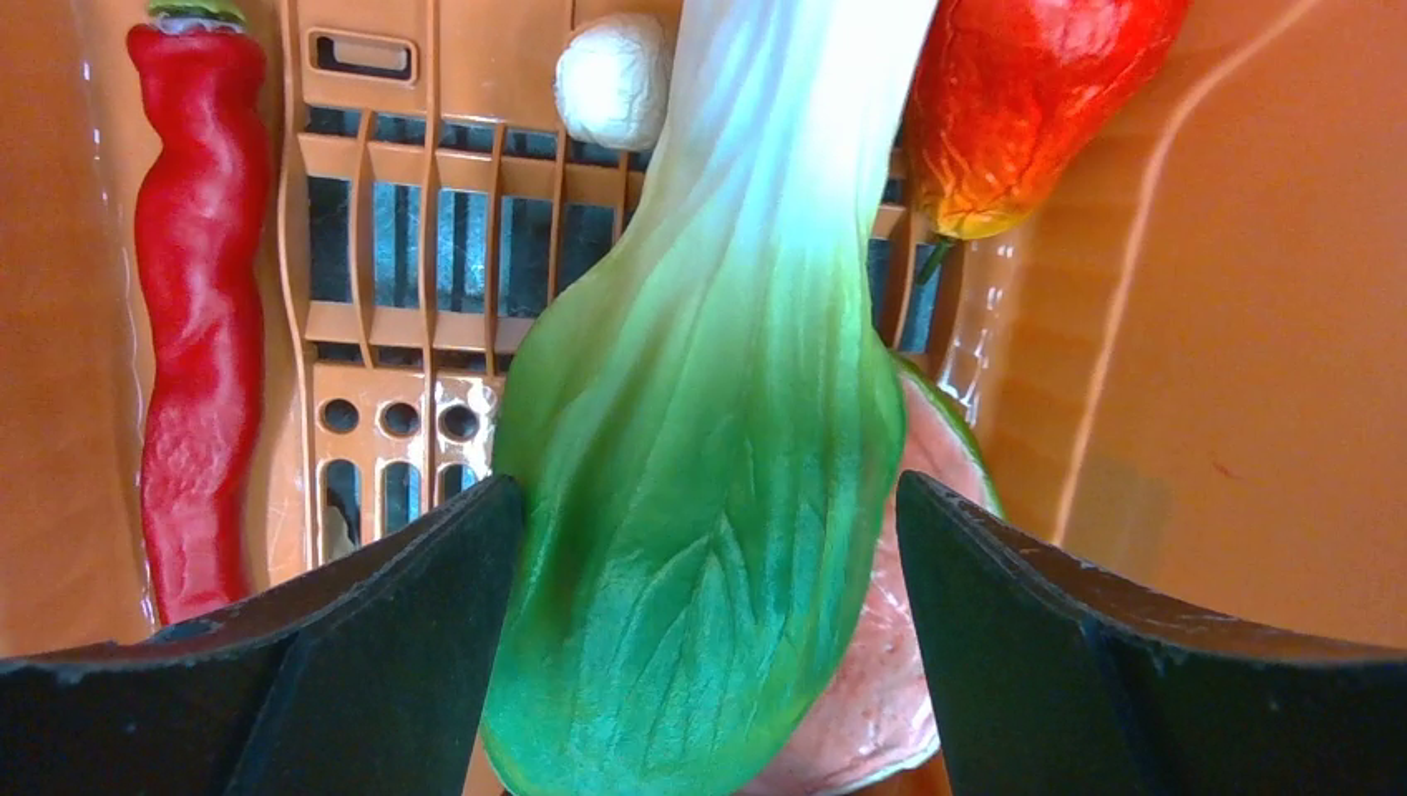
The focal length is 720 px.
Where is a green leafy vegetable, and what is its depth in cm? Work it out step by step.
Pixel: (701, 440)
Edge pixels: (509, 382), (901, 410)
Span in pixels = sqrt((901 - 509)^2 + (410 - 382)^2) = 393 px
True span: about 8.0 cm
Distance = focal length * true span / span in pixels = 720 * 8.0 / 393 = 14.7 cm
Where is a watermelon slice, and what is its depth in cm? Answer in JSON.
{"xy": [866, 733], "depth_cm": 20.2}
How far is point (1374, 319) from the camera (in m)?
0.12
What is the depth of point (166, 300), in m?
0.16
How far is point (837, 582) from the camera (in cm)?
14.5
